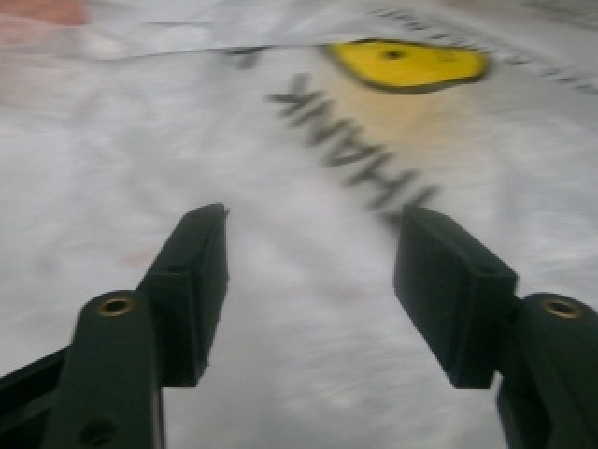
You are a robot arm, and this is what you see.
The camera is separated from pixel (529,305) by 3 inches.
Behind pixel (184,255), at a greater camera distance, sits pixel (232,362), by 3 inches.
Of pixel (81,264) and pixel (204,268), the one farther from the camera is pixel (81,264).
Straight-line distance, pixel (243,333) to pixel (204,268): 3 inches.
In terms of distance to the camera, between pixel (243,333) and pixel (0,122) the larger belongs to pixel (0,122).
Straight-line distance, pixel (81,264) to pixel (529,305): 7 inches.
